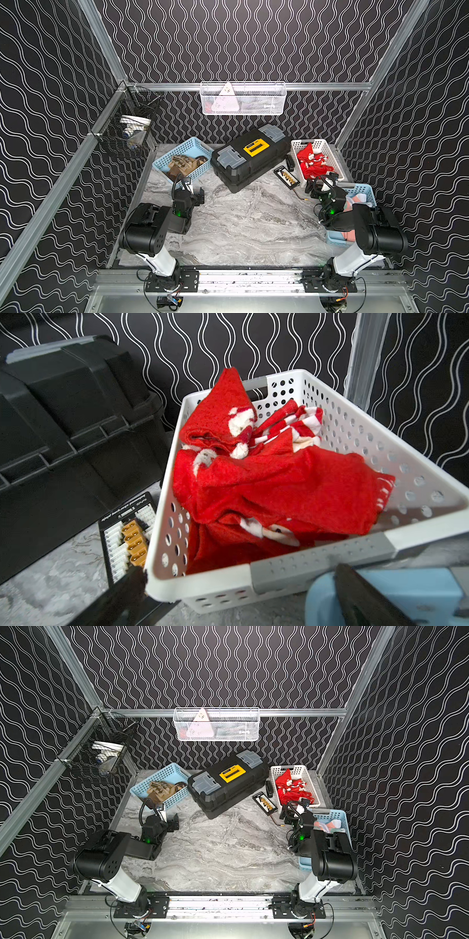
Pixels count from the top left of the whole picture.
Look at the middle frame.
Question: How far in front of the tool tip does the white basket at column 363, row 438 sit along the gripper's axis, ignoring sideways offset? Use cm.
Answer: Estimated 13.6 cm.

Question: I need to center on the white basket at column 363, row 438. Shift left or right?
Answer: The answer is right.

